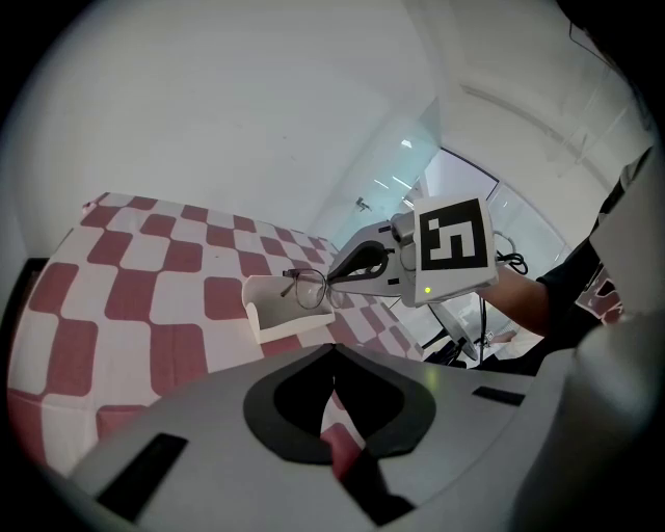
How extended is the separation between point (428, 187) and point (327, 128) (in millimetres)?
2742

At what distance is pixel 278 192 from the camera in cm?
102.5

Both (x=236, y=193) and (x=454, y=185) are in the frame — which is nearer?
(x=236, y=193)

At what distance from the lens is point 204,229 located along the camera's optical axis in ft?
0.97

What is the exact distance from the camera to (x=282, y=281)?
26.0cm

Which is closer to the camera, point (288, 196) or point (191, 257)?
point (191, 257)

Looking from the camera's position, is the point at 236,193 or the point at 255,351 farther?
the point at 236,193

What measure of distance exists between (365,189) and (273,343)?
1.59 m

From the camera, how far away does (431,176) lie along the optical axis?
7.708 feet

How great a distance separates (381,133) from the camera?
1.08m

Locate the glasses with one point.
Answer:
(304,289)

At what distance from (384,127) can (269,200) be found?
1.15m

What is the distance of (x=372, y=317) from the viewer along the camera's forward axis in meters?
0.43

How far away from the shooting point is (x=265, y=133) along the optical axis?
0.69m

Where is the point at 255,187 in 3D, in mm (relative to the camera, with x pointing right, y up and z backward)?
(-489, 516, -896)

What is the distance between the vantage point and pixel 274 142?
764 mm

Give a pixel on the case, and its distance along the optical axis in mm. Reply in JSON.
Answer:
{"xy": [277, 318], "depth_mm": 249}

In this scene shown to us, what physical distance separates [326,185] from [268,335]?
1.27m

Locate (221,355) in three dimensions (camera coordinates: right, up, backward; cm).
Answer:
(-13.3, -10.8, -15.4)
